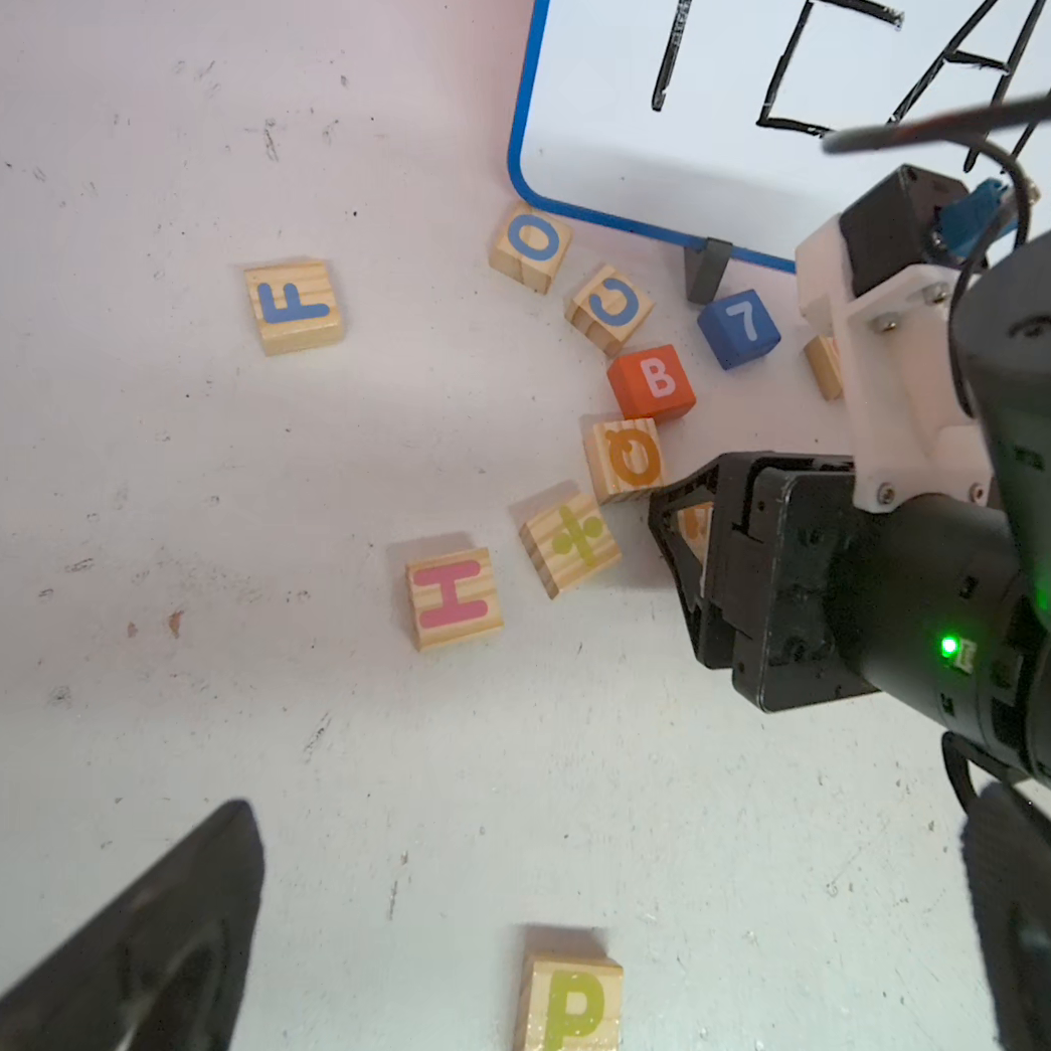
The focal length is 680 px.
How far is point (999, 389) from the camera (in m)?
0.111
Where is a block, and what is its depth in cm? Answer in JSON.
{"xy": [453, 583], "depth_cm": 24.1}
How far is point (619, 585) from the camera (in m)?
0.275
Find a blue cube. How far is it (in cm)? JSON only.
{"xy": [740, 332], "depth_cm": 32.4}
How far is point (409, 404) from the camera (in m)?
0.275
